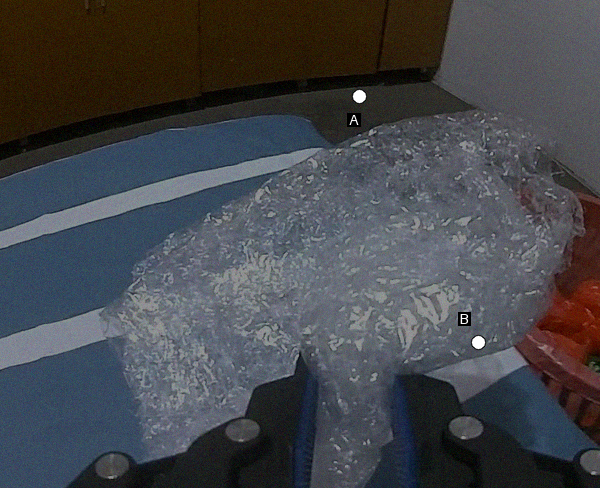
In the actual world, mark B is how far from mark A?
1.810 meters
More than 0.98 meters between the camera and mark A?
yes
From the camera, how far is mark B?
0.105 meters
